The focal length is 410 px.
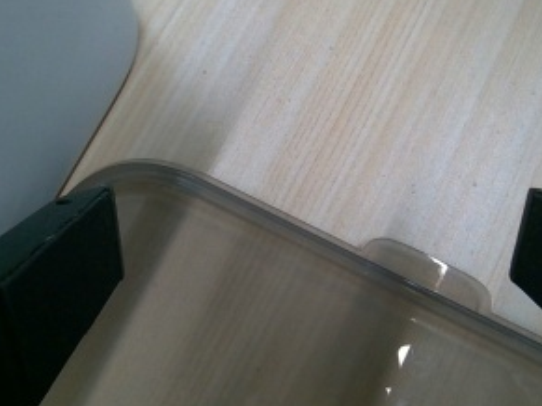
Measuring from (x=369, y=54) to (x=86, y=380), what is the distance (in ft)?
0.485

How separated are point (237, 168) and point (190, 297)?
1.81 inches

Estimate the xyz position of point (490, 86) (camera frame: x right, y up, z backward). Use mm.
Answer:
(80, 42, -142)

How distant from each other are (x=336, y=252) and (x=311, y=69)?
2.62 inches

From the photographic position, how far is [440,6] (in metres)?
0.149

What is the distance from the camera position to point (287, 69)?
14.7 cm

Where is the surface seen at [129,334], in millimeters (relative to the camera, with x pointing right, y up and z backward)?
(-46, -43, -134)

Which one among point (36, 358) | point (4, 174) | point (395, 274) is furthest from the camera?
point (395, 274)

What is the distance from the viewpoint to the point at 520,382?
12.3 cm

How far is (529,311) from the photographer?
5.02 inches

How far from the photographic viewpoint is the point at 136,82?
0.150 metres

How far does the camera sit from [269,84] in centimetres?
14.7

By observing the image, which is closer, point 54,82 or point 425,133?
point 54,82

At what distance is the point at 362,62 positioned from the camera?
0.146m

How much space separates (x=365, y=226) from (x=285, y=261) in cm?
3.0

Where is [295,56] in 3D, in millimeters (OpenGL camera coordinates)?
(9, 54, -148)

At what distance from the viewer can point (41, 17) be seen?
0.324 feet

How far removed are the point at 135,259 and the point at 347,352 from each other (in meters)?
0.076

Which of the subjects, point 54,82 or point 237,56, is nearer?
point 54,82

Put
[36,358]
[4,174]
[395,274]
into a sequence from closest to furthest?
1. [36,358]
2. [4,174]
3. [395,274]

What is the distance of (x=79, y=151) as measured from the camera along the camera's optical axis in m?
0.141

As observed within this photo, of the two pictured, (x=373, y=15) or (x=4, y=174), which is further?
(x=373, y=15)

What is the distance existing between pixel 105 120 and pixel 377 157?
0.098 meters
